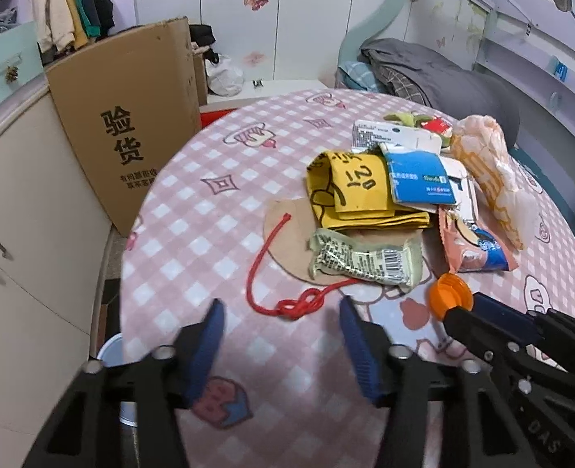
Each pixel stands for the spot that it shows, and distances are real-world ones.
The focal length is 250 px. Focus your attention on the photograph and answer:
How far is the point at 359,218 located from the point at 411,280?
0.166 ft

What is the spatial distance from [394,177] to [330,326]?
0.10 meters

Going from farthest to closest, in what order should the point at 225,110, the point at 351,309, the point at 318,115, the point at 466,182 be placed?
the point at 225,110 → the point at 318,115 → the point at 466,182 → the point at 351,309

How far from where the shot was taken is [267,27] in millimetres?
997

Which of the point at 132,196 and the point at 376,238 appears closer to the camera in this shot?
the point at 376,238

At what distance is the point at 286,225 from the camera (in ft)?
0.54

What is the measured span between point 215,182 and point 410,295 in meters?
0.16

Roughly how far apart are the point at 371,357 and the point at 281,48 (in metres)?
1.48

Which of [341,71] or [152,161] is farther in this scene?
[341,71]

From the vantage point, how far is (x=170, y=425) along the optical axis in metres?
0.04

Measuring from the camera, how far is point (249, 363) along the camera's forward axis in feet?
0.37

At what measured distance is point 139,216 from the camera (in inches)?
6.55

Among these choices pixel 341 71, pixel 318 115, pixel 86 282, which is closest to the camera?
pixel 318 115

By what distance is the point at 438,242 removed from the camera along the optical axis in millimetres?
166

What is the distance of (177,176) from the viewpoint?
19.6cm

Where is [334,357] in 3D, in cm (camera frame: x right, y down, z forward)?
(2.4, 6.2, 11.5)

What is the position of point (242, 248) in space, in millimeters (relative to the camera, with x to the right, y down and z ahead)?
(-27, 9, 154)

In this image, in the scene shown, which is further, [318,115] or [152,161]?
[152,161]

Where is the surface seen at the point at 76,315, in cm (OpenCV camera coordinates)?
(-69.7, 26.6, 58.7)

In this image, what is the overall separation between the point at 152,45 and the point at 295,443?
2.588 ft

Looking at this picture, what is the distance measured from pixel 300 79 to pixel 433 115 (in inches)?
46.49

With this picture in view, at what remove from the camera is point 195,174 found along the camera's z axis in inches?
7.79

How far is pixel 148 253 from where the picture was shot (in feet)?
0.48
